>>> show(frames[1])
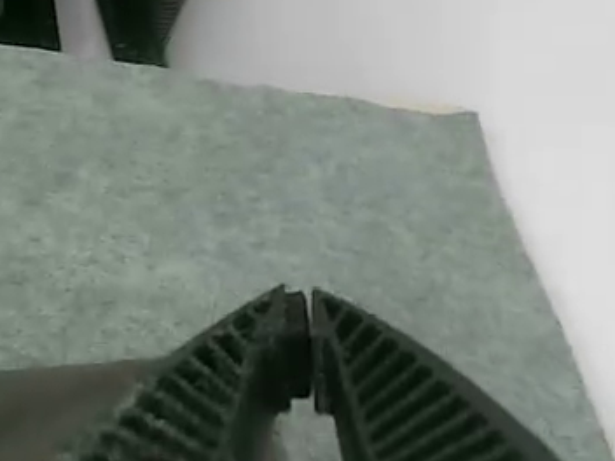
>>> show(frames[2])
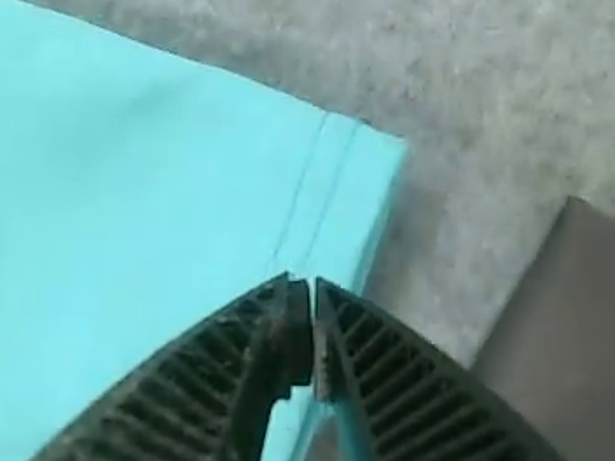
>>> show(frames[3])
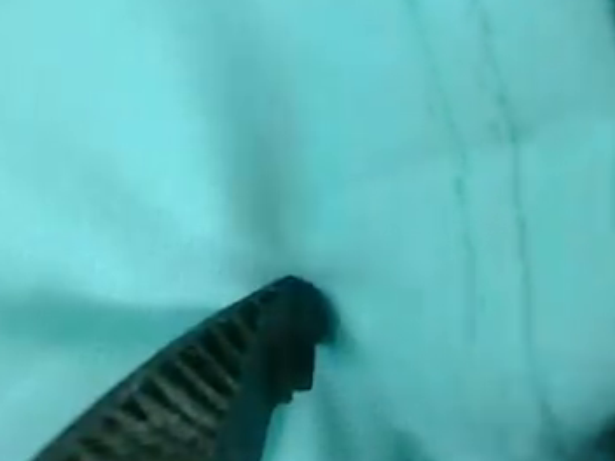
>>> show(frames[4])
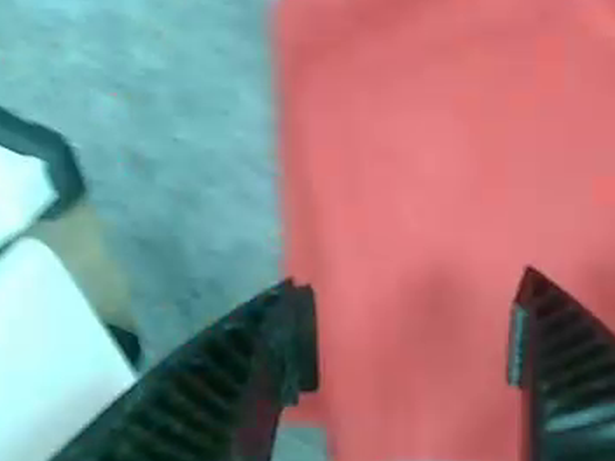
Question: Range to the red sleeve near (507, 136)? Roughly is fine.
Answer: approx. 15 cm

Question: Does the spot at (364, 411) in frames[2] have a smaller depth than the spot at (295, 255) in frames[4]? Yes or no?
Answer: yes

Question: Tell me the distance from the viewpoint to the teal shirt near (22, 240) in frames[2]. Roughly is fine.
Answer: approx. 19 cm

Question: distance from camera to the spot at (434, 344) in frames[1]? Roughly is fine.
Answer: approx. 48 cm

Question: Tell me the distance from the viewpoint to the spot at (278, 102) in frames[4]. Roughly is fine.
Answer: approx. 15 cm

